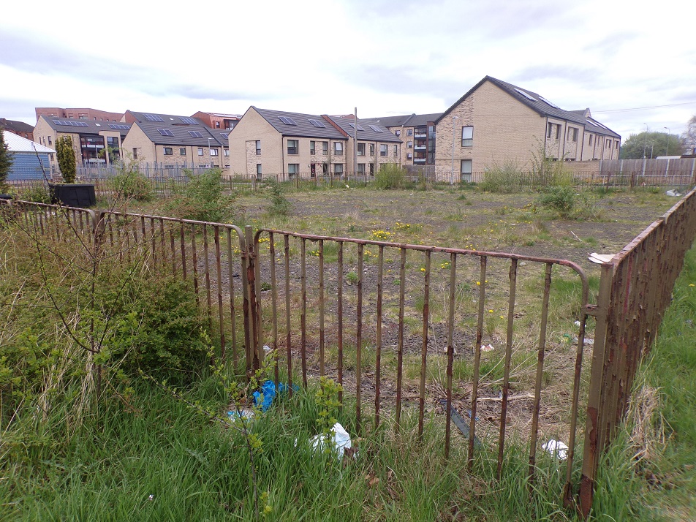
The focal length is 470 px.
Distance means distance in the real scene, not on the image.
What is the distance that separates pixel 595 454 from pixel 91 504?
2309 mm

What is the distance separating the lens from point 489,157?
39531 millimetres

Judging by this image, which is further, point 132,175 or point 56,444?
point 132,175

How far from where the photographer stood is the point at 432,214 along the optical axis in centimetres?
1554

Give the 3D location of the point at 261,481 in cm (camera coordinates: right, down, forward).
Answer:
(-44, 112, 239)

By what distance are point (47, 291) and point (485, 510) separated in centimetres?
320

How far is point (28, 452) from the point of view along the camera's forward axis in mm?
2480

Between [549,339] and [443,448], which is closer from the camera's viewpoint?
[443,448]

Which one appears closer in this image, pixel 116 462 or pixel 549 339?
pixel 116 462

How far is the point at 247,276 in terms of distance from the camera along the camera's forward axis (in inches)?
126

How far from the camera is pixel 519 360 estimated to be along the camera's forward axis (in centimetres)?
386

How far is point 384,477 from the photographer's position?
244cm

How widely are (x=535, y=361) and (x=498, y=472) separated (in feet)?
5.18

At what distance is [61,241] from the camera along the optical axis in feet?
14.0

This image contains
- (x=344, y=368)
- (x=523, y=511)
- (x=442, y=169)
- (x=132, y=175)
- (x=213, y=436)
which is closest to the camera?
(x=523, y=511)

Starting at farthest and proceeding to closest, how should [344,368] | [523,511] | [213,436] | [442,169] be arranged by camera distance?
[442,169]
[344,368]
[213,436]
[523,511]

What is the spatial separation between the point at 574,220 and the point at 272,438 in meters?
13.8

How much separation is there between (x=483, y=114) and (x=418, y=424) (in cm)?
4022

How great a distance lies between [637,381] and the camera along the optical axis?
3131mm

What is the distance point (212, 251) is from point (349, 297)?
3310 mm

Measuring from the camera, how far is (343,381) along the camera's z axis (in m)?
3.67

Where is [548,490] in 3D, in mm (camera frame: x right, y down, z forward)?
(953, 1092, 2236)

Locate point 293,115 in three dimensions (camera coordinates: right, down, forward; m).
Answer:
(-5.99, -15.97, 51.81)
